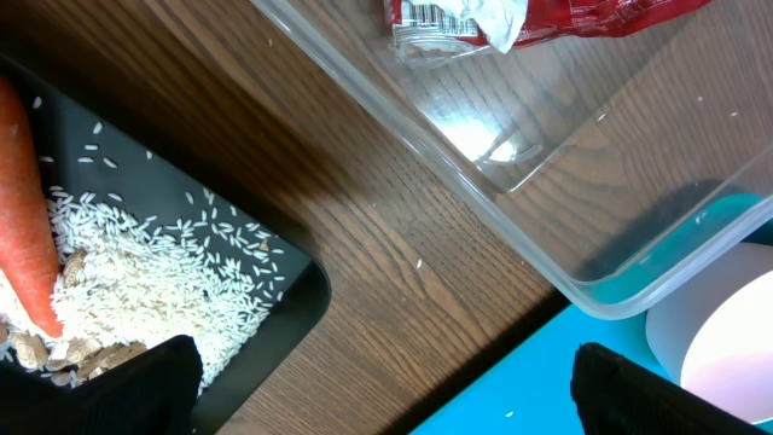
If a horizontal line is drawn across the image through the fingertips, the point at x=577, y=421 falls below it.
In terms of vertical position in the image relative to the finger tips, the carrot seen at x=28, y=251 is further up.
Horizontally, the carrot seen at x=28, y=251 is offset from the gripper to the left.
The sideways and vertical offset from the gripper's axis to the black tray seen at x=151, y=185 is 11cm left and 0cm up.
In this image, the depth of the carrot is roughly 18cm.
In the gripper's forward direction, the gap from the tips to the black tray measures 11cm.
